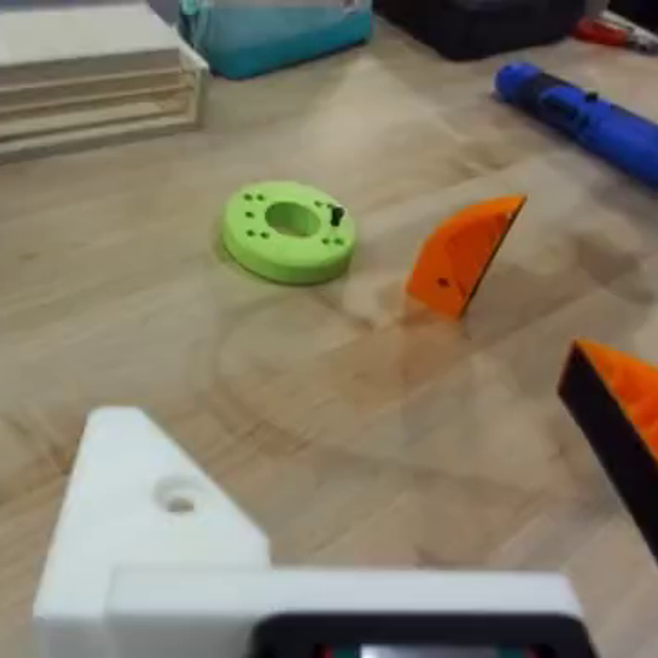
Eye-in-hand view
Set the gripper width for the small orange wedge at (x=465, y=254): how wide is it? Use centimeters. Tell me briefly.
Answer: It's about 3.7 cm across.
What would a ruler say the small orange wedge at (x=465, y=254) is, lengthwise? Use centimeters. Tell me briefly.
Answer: close to 7.7 cm
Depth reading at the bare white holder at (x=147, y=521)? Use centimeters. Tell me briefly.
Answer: Looks like 10.4 cm.
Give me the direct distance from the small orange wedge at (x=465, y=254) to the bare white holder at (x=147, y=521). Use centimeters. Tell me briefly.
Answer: Just about 33.3 cm.
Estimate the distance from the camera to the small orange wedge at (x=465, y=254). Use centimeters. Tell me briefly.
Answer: Maybe 39.7 cm.
